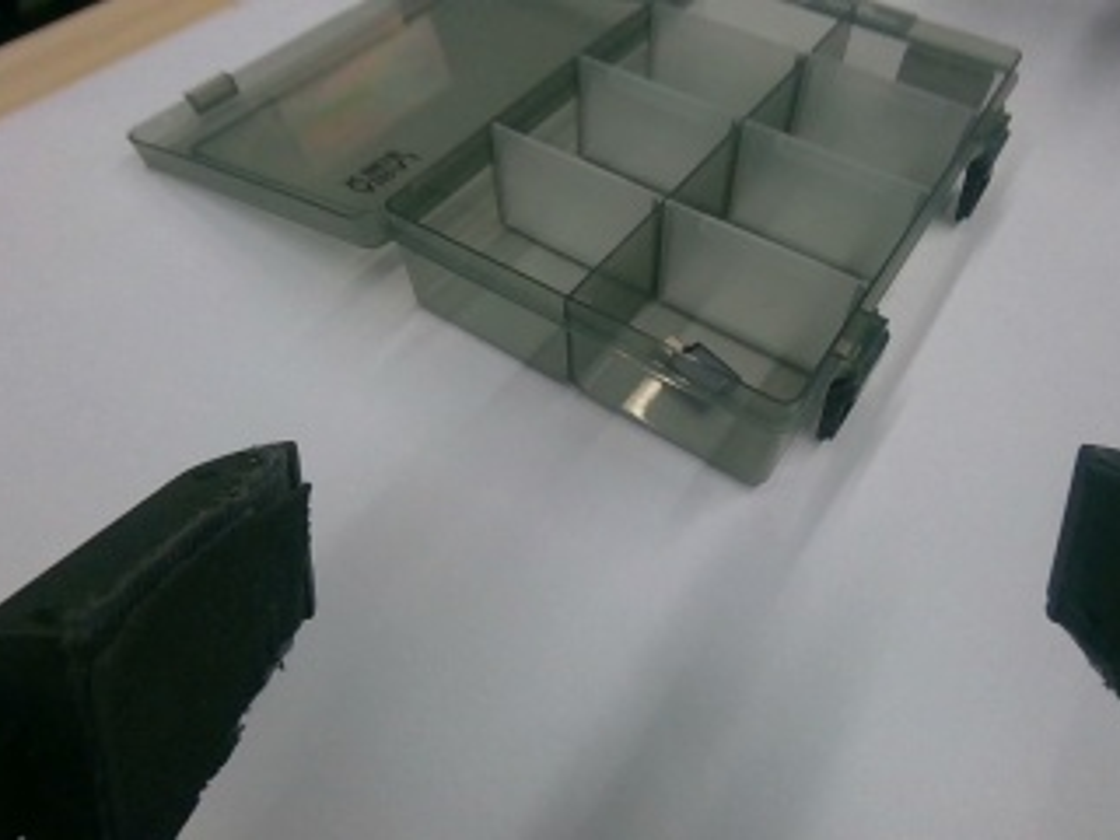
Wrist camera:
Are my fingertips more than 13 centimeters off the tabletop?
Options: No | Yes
No
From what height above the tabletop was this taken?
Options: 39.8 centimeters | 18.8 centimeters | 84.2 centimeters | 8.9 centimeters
18.8 centimeters
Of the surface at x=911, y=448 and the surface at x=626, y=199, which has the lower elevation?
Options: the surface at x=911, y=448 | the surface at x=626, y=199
the surface at x=911, y=448
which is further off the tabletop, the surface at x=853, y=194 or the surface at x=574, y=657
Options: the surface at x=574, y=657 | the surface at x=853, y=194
the surface at x=853, y=194
